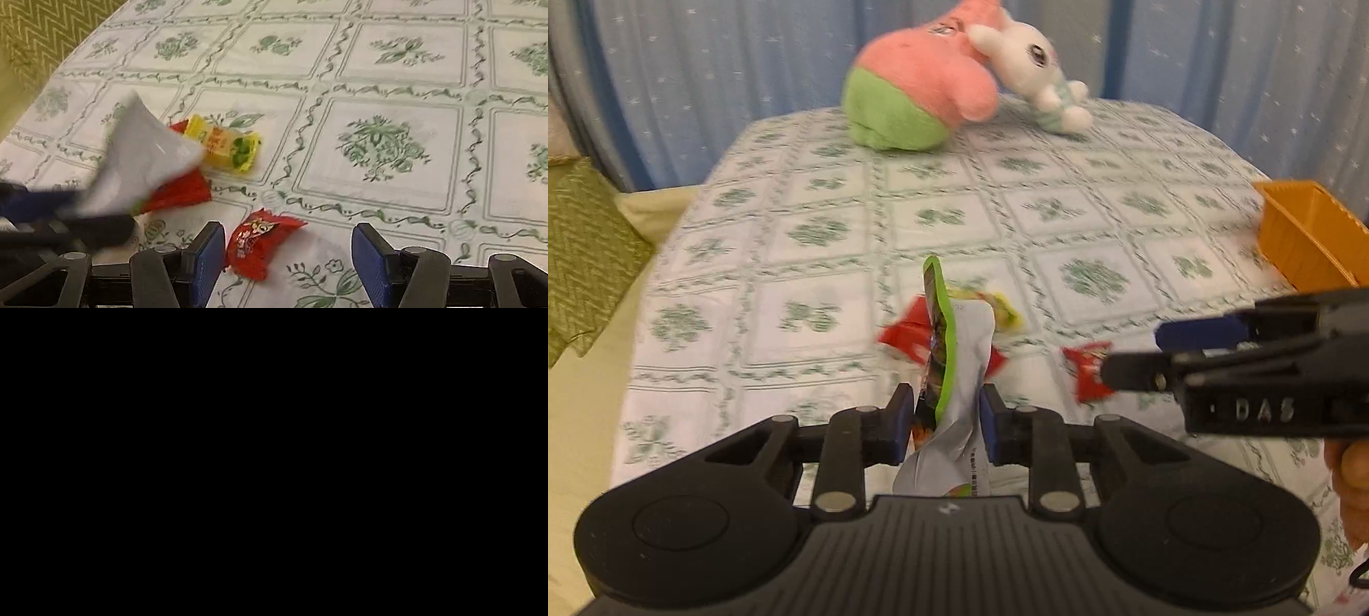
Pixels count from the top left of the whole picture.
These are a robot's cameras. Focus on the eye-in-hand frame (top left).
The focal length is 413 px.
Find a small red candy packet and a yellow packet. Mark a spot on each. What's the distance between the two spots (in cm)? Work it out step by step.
Small red candy packet: at (258, 241), depth: about 19.0 cm
Yellow packet: at (228, 143), depth: about 23.3 cm
Offset across the image: about 4.9 cm
Depth offset = 23.3 - 19.0 = 4.3 cm
Distance = sqrt(offset across the image^2 + depth offset^2) = sqrt(4.9^2 + 4.3^2) = 6.5 cm
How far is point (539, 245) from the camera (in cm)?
15.4
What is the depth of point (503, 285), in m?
0.072
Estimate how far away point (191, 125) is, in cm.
23.9
